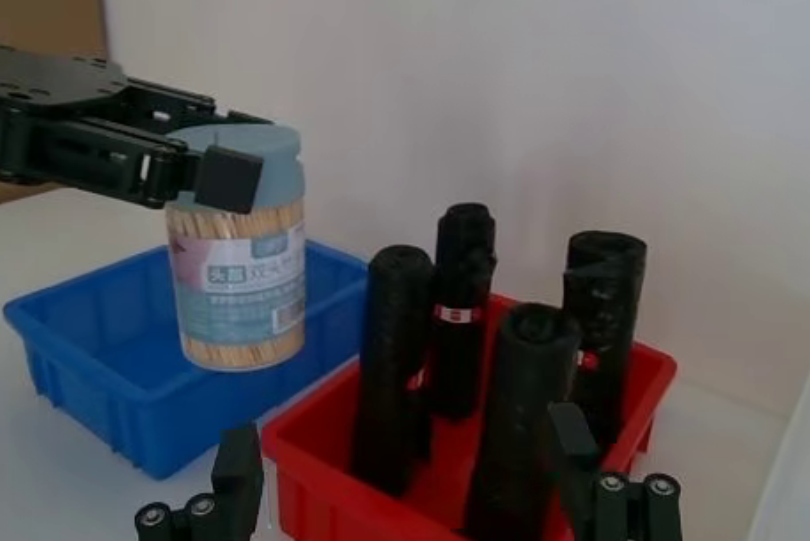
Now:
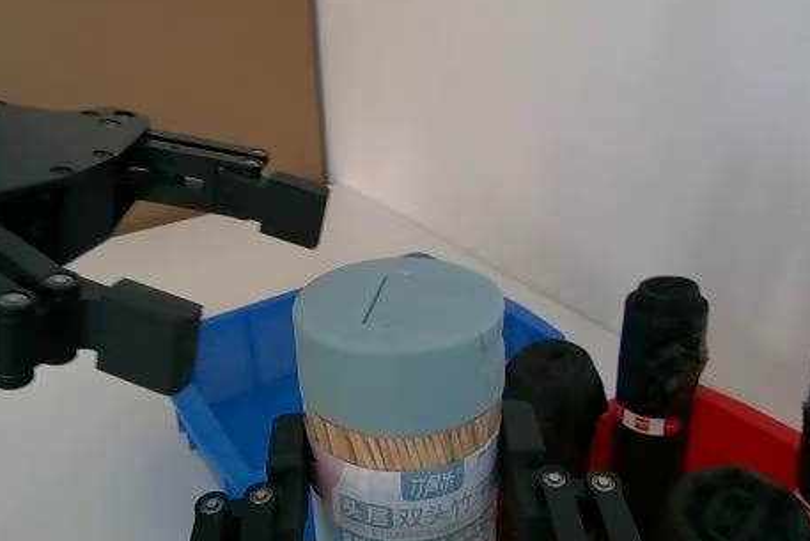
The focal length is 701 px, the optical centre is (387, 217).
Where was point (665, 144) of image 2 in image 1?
[444, 114]
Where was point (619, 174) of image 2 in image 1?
[409, 141]
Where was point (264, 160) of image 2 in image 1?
[213, 102]
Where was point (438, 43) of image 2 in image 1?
[241, 32]
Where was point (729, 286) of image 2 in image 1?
[497, 222]
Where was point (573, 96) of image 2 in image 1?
[368, 78]
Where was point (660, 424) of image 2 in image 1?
[467, 314]
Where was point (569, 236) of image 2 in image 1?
[368, 197]
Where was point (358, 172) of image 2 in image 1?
hidden
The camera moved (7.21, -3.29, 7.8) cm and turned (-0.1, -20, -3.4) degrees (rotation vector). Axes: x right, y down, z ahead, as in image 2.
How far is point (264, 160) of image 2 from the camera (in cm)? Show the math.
Match in image 1: (213, 102)
Lens distortion: small
With the camera's turn undone = (213, 102) rotated by (0.1, 20, 3.4) degrees = (468, 101)
Parallax in x = 468 − 264 = 204 px
Pixels from centre = 468 − 387 = 81 px
Depth = (focal length × move right − pixels from centre × move ahead) ÷ parallax = (701 × 7.21 − 81 × 7.8) ÷ 204 = (5054.21 − 631.8) ÷ 204 = 4422.41 ÷ 204 = 21.7 cm
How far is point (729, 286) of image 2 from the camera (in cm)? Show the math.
Match in image 1: (497, 222)
Lens distortion: small
With the camera's turn undone = (497, 222) rotated by (0.1, 20, 3.4) degrees = (774, 237)
Parallax in y = 237 − 286 = -49 px
Pixels from centre = 237 − 217 = 20 px
Depth = (focal length × move down − pixels from centre × move ahead) ÷ parallax = (701 × (-3.29) − 20 × 7.8) ÷ (-49) = (-2306.29 − 156) ÷ (-49) = -2462.29 ÷ (-49) = 50.3 cm
